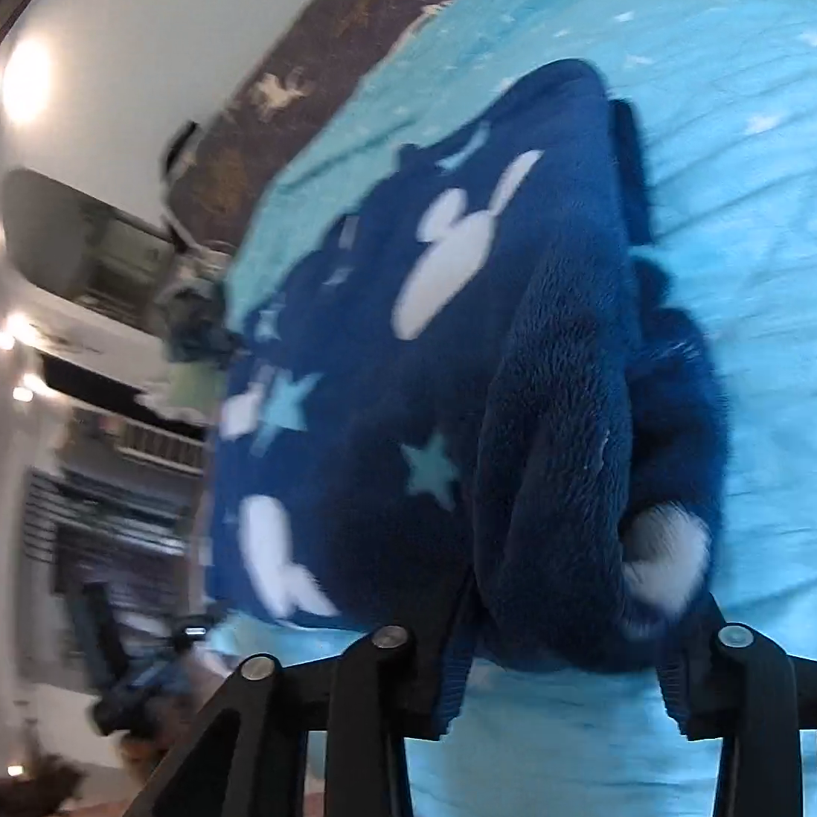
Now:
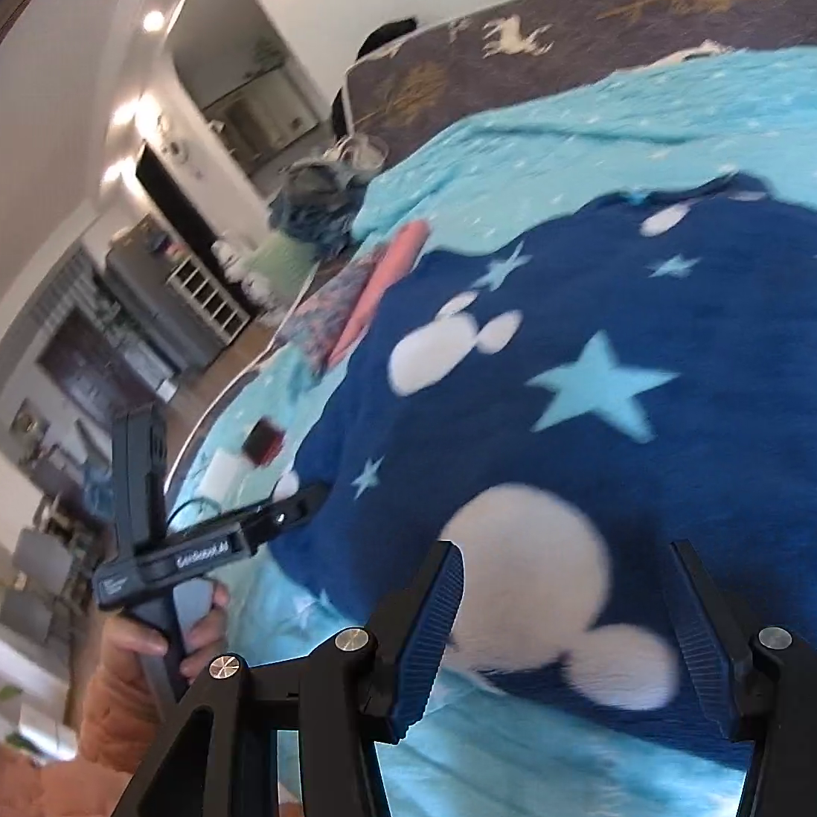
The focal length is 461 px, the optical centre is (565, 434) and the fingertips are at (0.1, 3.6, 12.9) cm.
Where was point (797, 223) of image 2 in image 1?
[425, 171]
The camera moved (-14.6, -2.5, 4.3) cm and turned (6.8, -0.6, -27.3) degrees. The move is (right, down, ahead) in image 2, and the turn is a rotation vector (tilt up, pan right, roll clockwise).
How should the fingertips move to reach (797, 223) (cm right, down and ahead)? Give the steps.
Match in image 1: (425, 171)
Lens distortion: too large to triangulate
Estimated depth ≈ 21.7 cm
Right of the camera ≈ 13.1 cm
Down from the camera ≈ -12.0 cm
Offset = (right, down, depth) - fingertips = (13.1, -12.0, 21.7) - (0.1, 3.6, 12.9) = (13.0, -15.6, 8.8) cm
Between the fingers? no
